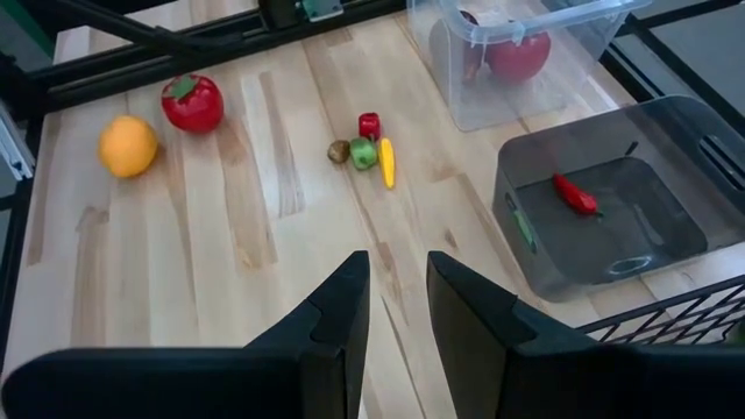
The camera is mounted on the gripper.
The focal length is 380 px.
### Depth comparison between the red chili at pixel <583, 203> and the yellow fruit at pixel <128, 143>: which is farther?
the yellow fruit

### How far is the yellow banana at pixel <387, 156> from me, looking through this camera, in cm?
~41.8 cm

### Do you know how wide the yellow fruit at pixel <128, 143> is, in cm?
~6.4 cm

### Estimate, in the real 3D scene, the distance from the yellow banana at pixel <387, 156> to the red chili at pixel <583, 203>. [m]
~0.203 m

